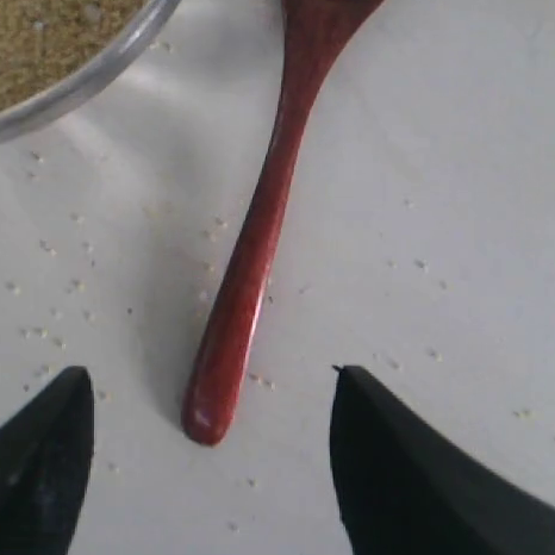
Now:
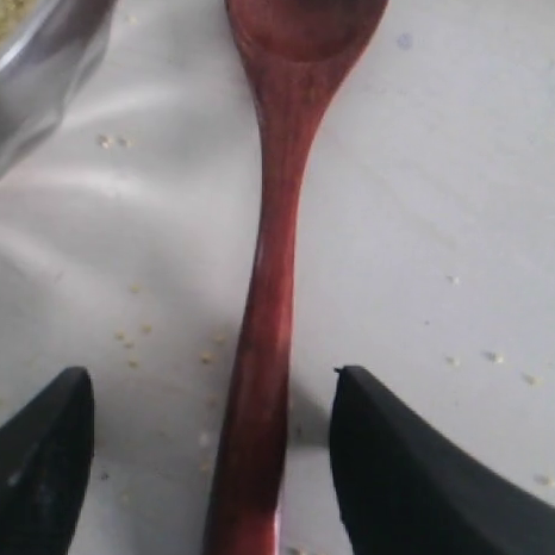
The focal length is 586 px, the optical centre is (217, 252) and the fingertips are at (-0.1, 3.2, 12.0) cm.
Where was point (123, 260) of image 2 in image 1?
[157, 149]
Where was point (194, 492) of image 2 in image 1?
[191, 329]
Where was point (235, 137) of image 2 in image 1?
[262, 55]
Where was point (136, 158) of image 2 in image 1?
[178, 62]
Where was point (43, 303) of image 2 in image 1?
[90, 176]
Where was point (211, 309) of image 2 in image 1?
[222, 199]
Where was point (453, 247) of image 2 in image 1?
[415, 178]
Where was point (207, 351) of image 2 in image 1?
[215, 231]
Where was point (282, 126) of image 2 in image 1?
[304, 59]
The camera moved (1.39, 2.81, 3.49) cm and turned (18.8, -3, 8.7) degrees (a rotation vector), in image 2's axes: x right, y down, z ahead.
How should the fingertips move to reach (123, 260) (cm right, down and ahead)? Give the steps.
In image 1: (157, 149)
Lens distortion: small
Corrected for the turn = (157, 149) rotated by (-18.8, 3, -8.7) degrees = (188, 350)
Parallax in y = 350 - 260 = 90 px
Pixels from centre = 350 - 252 = 98 px
Depth = (focal length · move down - pixels from centre · move ahead) / parallax = (586 · 2.81 - 98 · 3.49) / 90 = (1646.66 - 342.02) / 90 = 1304.64 / 90 = 14.5 cm
Right of the camera = (x - centre x) · depth / focal length = (123 - 217) · 14.5 / 586 = -2.3 cm
Down from the camera = (y - centre y) · depth / focal length = (260 - 252) · 14.5 / 586 = 0.2 cm
Offset = (right, down, depth) - fingertips = (-2.3, 0.2, 14.5) - (-0.1, 3.2, 12.0) = (-2.2, -3.0, 2.5) cm
Would the fingertips close on that exact spot? no
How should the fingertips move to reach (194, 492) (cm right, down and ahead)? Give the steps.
In image 1: (191, 329)
Lens distortion: small
Corrected for the turn = (191, 329) rotated by (-18.8, 3, -8.7) degrees = (250, 542)
Parallax in x = 250 - 194 = 56 px
Pixels from centre = 250 - 217 = 33 px
Depth = (focal length · move right - pixels from centre · move ahead) / parallax = (586 · 1.39 - 33 · 3.49) / 56 = (814.54 - 115.17) / 56 = 699.37 / 56 = 12.5 cm
Right of the camera = (x - centre x) · depth / focal length = (194 - 217) · 12.5 / 586 = -0.5 cm
Down from the camera = (y - centre y) · depth / focal length = (492 - 252) · 12.5 / 586 = 5.1 cm
Offset = (right, down, depth) - fingertips = (-0.5, 5.1, 12.5) - (-0.1, 3.2, 12.0) = (-0.4, 1.9, 0.5) cm
Would the fingertips close on that exact spot? no
